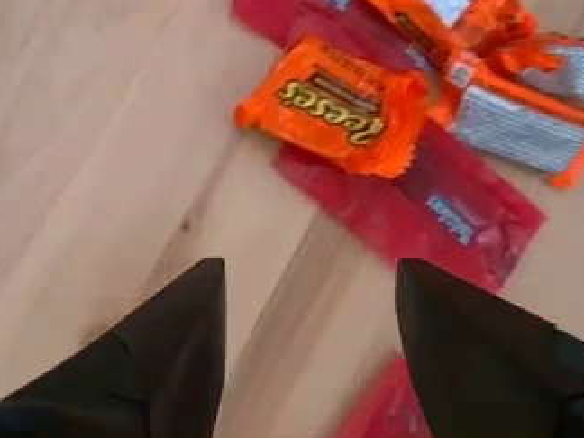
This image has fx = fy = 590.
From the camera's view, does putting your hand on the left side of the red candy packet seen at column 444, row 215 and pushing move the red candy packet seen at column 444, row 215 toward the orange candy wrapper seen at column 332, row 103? no
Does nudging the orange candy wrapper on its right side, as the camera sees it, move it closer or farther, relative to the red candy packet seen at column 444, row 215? farther
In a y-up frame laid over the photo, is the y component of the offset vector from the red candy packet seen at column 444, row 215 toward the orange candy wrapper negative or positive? positive
